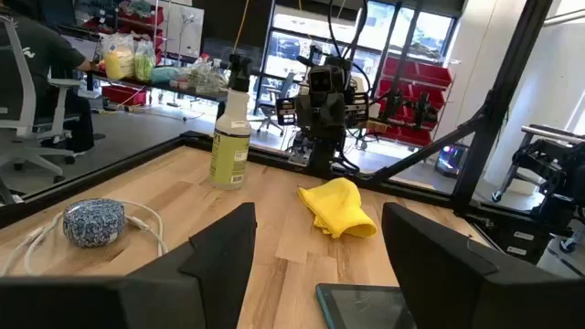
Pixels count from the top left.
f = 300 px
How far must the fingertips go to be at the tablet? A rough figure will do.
About 12 inches
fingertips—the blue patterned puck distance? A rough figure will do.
About 14 inches
